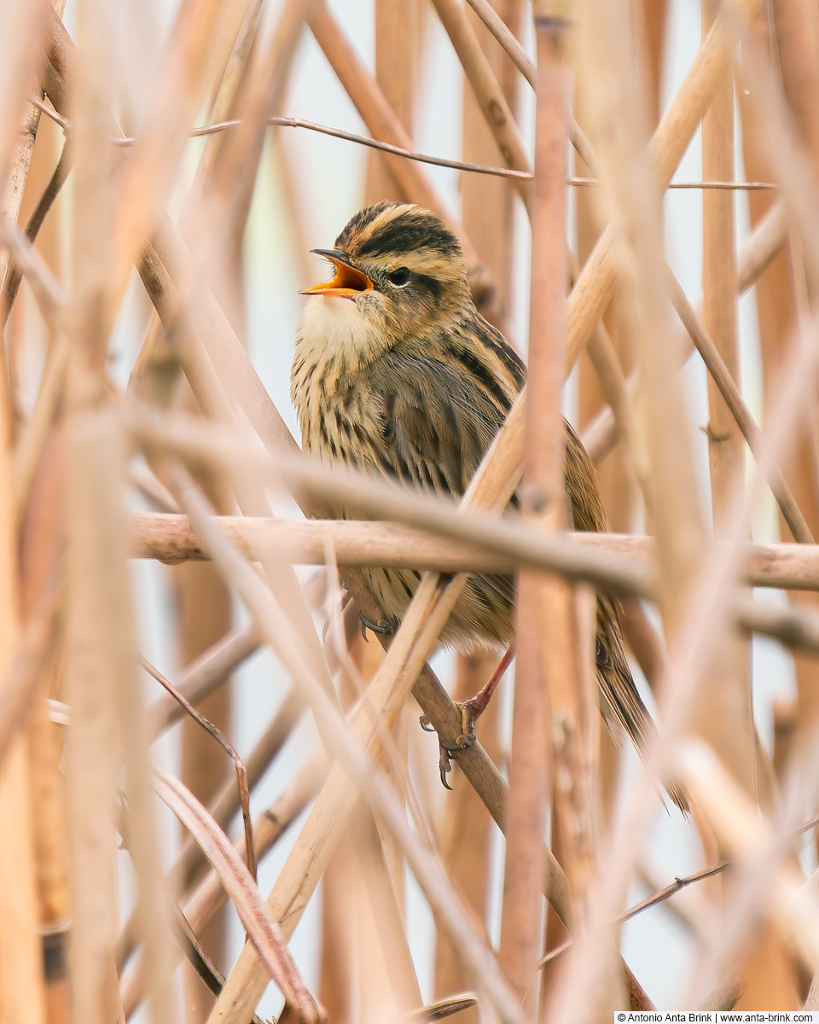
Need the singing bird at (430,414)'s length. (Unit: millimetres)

about 118mm

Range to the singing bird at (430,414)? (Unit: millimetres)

about 280mm

